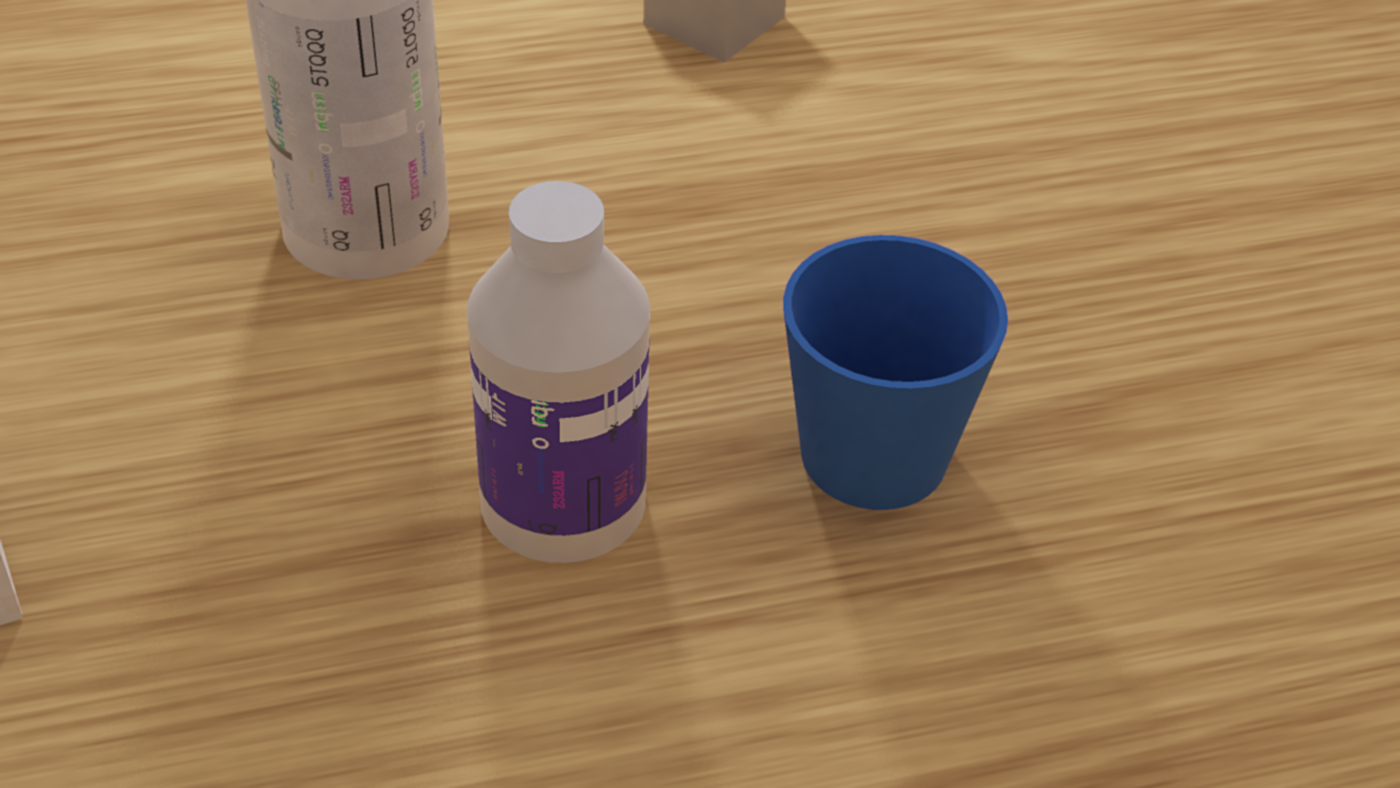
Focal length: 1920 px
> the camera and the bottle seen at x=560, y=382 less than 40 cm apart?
No
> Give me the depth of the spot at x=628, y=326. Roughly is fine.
63 cm
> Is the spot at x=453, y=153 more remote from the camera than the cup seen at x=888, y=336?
Yes
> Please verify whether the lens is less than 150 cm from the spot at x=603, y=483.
Yes
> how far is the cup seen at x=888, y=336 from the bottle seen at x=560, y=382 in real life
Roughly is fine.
16 cm
